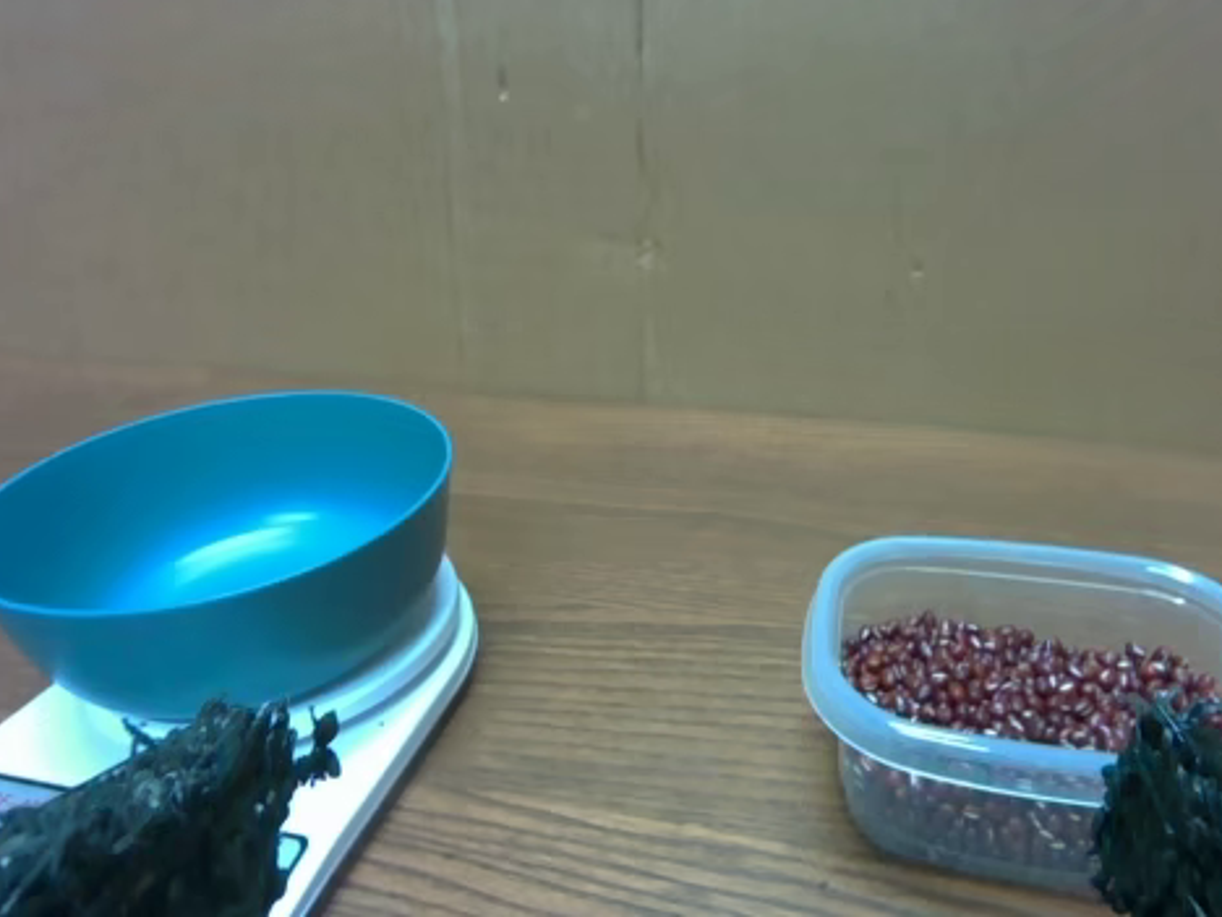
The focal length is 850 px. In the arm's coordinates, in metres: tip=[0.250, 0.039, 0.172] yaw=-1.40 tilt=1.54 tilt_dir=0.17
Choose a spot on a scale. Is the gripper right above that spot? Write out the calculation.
Scale: pixel (58, 743)
Where the gripper would land: below the image
Gap right in the image: about -0.238 m
Gap up in the image: about 0.155 m
Image right, in the arm's axes = (cos(yaw), sin(yaw)) = (cos(-1.40), sin(-1.40)) = (0.170, -0.985)
Image up, in the arm's axes = (-sin(yaw), cos(yaw)) = (0.985, 0.170)
Move = gap right * image right + gap up * image up = -0.238 * (0.170, -0.985) + 0.155 * (0.985, 0.170) = (0.112, 0.261) m
Target = tip + move = (0.250, 0.039) + (0.112, 0.261) = (0.362, 0.300) m
Distance to move = sqrt(0.112^2 + 0.261^2) = 0.284 m
Lined up (within 0.02 m)? 0.284 >= 0.02, so no
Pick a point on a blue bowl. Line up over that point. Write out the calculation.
Blue bowl: pixel (199, 563)
Where the gripper would land: below the image
Gap right in the image: about -0.229 m
Gap up in the image: about 0.242 m
Image right, in the arm's axes = (cos(yaw), sin(yaw)) = (cos(-1.40), sin(-1.40)) = (0.170, -0.985)
Image up, in the arm's axes = (-sin(yaw), cos(yaw)) = (0.985, 0.170)
Move = gap right * image right + gap up * image up = -0.229 * (0.170, -0.985) + 0.242 * (0.985, 0.170) = (0.199, 0.267) m
Target = tip + move = (0.250, 0.039) + (0.199, 0.267) = (0.449, 0.306) m
Distance to move = sqrt(0.199^2 + 0.267^2) = 0.333 m
Lined up to begin with (within 0.02 m)? 0.333 >= 0.02, so no
